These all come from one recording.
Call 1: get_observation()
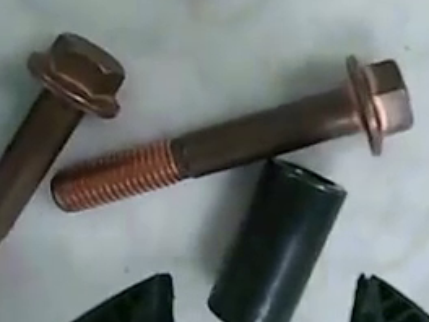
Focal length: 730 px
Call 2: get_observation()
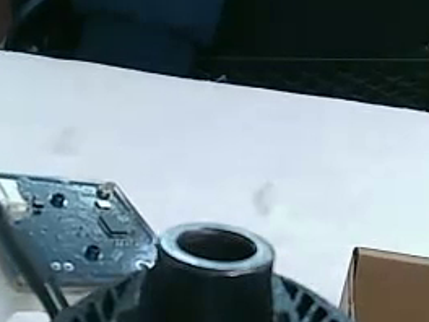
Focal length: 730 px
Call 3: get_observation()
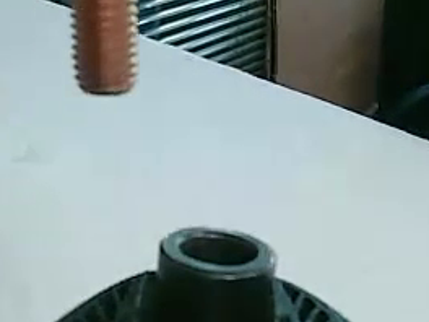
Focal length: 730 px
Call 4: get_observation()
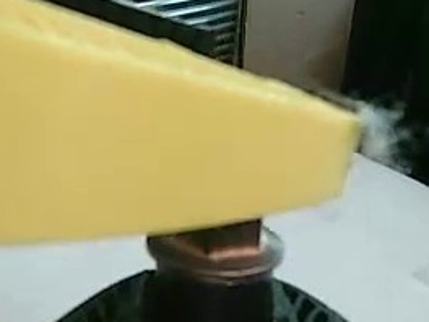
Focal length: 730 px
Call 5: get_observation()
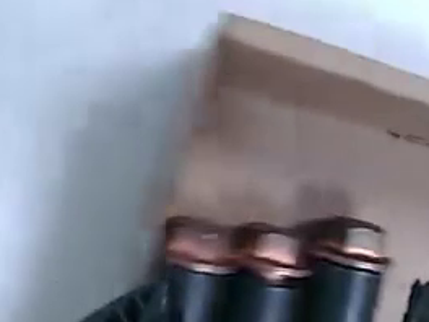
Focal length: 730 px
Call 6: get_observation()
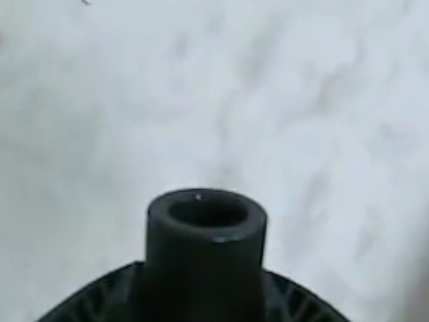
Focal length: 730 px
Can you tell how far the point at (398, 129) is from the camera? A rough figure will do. 22 centimetres
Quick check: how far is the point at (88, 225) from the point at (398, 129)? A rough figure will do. 10 centimetres
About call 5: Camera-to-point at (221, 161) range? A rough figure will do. 18 centimetres
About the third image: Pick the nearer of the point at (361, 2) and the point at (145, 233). The point at (145, 233)
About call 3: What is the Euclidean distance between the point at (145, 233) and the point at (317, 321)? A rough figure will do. 26 centimetres
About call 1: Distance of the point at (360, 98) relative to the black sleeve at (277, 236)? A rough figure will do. 3 centimetres
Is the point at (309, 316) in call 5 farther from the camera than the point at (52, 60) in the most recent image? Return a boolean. False
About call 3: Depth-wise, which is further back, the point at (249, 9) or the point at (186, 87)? The point at (249, 9)
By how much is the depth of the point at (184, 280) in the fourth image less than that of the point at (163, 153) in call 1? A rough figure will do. 3 centimetres
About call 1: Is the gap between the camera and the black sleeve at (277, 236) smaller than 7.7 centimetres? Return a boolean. False
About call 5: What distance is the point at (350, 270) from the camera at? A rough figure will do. 17 centimetres
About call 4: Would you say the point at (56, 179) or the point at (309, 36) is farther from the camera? The point at (309, 36)
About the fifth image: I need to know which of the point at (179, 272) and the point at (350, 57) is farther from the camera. The point at (179, 272)
